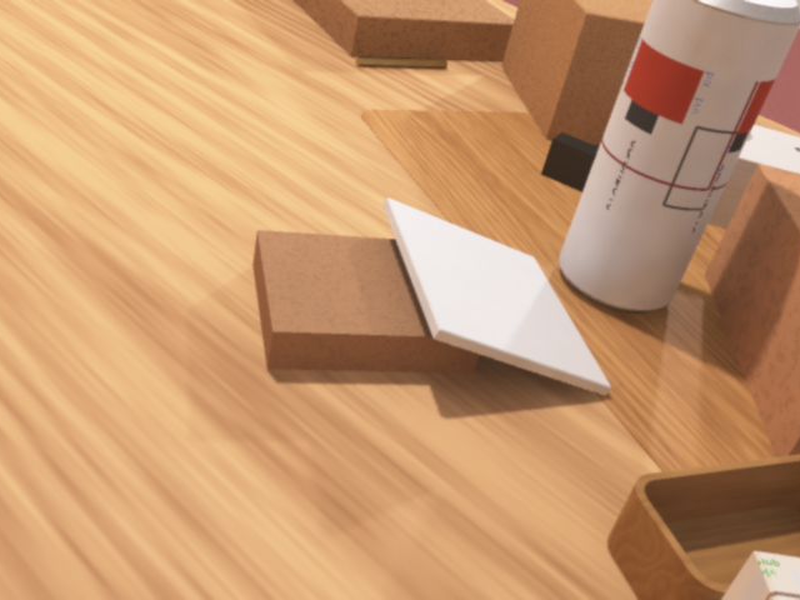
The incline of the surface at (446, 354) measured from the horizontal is 90°.
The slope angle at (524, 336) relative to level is 18°.
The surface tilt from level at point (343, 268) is 0°.
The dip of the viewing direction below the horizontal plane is 34°.
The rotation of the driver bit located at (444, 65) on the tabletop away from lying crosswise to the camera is 26°.
